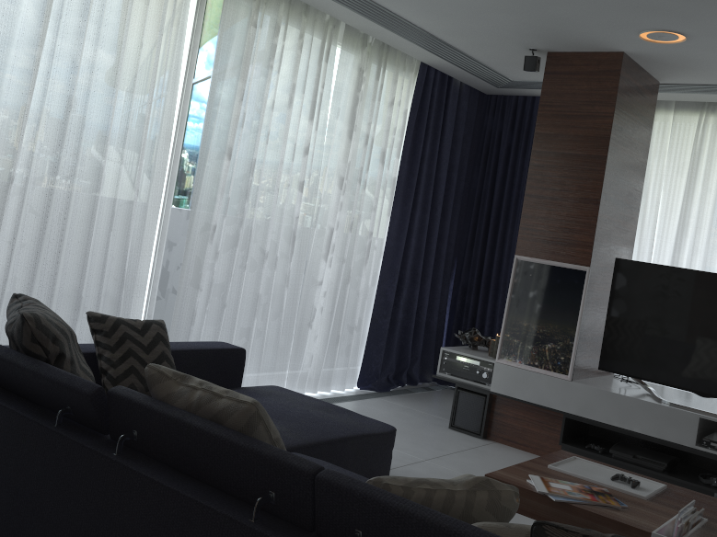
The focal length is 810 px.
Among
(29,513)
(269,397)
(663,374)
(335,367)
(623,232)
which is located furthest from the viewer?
(335,367)

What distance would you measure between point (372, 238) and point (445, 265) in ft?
3.75

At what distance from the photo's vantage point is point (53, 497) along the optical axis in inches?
98.3

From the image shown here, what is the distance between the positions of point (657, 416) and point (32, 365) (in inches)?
138

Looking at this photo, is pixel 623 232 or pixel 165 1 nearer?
pixel 165 1

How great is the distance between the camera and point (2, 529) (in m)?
2.64

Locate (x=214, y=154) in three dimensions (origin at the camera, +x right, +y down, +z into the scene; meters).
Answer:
(-0.84, -0.66, 4.68)

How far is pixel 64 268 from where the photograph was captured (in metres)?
4.07

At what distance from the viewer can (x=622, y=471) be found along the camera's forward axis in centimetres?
365

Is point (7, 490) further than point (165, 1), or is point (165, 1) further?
point (165, 1)

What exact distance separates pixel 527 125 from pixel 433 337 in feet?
6.43

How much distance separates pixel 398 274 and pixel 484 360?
1.26 m

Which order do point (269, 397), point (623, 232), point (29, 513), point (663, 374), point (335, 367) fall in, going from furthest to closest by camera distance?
1. point (335, 367)
2. point (623, 232)
3. point (663, 374)
4. point (269, 397)
5. point (29, 513)

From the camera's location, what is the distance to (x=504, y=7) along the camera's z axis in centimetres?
445

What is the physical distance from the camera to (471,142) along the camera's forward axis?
280 inches

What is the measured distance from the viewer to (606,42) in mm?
4853

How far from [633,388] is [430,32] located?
2.60 m

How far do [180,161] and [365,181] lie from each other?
1.59m

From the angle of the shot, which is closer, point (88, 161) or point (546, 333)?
point (88, 161)

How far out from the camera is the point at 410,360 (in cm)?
668

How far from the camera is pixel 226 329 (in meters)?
4.99

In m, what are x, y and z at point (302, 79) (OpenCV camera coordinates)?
(-0.36, -1.22, 5.16)

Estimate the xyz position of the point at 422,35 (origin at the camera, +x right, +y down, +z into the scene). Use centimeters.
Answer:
(43, -156, 534)
